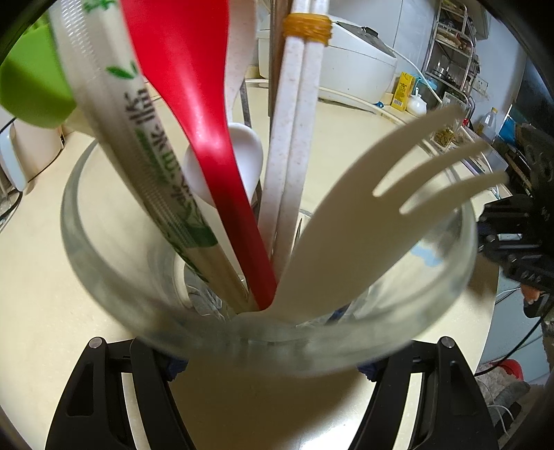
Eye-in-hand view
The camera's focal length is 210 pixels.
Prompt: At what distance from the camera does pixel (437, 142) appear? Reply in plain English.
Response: Along the camera's viewing axis, pixel (437, 142) is 33.4cm out.

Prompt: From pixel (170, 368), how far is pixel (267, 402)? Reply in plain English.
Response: The distance from pixel (170, 368) to pixel (267, 402) is 5.8cm.

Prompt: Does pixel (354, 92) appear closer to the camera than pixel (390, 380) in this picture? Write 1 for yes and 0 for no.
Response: 0

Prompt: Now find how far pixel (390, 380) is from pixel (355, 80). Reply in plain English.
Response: The distance of pixel (355, 80) from pixel (390, 380) is about 44.9cm.

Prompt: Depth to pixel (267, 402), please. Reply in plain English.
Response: Pixel (267, 402) has a depth from the camera of 8.9cm.

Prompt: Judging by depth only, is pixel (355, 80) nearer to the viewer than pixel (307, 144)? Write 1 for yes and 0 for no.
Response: 0

